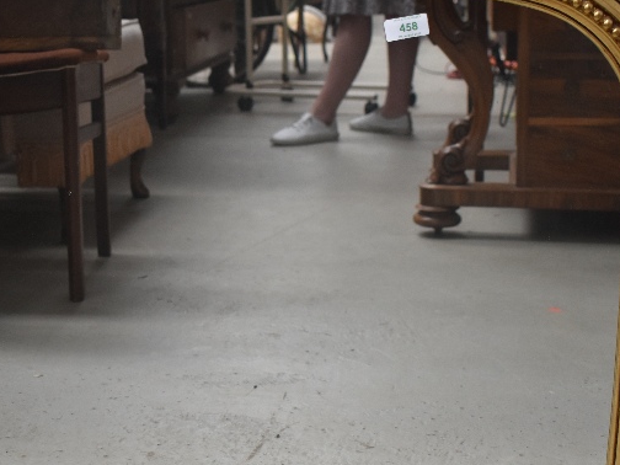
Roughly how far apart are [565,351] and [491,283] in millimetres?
104

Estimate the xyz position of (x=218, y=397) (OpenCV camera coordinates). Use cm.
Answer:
(-10, 19, 117)

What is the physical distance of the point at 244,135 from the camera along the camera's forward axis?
116 centimetres

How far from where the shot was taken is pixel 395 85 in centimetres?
112

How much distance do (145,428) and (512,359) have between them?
0.42 meters

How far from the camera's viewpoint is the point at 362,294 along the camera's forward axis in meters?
1.15

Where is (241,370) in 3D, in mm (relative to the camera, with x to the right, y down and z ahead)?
(-77, 156, 1163)

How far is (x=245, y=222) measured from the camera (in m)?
1.17

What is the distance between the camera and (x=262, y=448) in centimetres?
117

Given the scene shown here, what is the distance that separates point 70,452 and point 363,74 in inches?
21.6

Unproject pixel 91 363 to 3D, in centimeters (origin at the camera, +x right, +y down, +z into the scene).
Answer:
(-25, 15, 119)

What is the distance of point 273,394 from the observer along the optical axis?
1.16m

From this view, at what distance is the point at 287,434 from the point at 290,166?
11.9 inches

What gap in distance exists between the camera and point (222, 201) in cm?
116

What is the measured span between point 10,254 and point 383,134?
437 millimetres

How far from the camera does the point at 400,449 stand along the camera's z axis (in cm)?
116

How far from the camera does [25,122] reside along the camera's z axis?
1.14 meters

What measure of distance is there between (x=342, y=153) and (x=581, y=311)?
0.99 feet
